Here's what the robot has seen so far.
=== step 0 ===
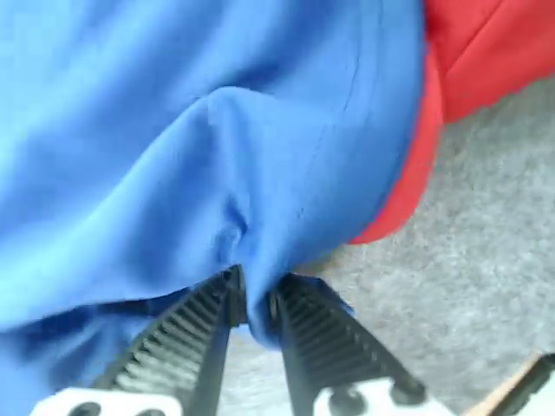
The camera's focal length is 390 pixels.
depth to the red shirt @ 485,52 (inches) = 4.4
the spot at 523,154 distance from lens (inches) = 6.0
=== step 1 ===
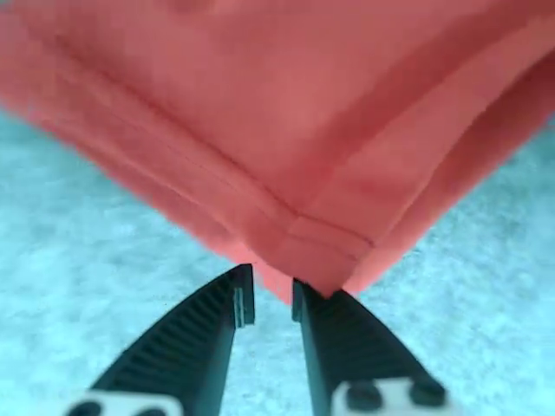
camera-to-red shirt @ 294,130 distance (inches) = 4.9
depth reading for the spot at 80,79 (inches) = 4.5
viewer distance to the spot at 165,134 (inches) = 4.7
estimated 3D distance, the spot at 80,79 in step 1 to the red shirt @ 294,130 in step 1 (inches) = 2.5
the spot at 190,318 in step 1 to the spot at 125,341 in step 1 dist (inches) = 2.8
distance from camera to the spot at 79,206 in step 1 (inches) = 5.3
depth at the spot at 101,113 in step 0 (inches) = 5.3
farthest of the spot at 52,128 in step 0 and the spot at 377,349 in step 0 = spot at 52,128 in step 0
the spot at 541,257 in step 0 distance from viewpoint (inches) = 6.5
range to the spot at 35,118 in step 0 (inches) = 5.4
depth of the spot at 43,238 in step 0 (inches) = 5.6
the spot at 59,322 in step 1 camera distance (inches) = 5.9
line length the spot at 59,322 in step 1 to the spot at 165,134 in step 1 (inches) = 3.5
